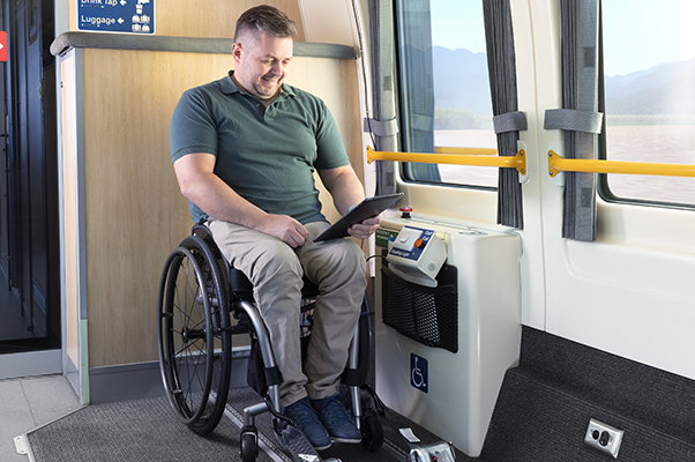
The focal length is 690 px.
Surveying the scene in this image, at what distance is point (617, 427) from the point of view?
1.89 m

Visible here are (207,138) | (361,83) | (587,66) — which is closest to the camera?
(587,66)

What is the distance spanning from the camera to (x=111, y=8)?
2.84 metres

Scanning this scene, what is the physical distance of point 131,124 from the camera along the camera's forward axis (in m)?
2.78

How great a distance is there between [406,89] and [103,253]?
4.61ft

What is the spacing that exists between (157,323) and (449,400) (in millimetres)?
1141

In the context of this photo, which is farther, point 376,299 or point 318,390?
point 376,299

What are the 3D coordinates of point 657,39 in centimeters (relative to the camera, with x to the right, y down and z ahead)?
(82, -51, 184)

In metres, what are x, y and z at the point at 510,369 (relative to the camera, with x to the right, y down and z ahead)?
(0.54, 0.45, 2.28)

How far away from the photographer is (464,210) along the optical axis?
256cm

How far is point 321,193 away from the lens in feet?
10.2

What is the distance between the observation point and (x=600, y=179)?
2.05m

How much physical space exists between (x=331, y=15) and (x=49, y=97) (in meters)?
1.33

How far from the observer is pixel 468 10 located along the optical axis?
2.47 meters

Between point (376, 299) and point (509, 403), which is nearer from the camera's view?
point (509, 403)

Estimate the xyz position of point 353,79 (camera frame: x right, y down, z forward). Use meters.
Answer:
(0.03, -0.68, 3.12)

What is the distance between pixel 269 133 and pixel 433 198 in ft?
2.30

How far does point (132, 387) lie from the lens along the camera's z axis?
286 cm

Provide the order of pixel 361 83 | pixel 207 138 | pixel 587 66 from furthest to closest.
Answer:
pixel 361 83, pixel 207 138, pixel 587 66

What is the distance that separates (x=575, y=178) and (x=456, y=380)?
0.76 meters

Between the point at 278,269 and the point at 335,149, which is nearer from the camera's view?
the point at 278,269

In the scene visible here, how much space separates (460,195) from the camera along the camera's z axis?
8.46 feet

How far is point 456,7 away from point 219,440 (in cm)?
176
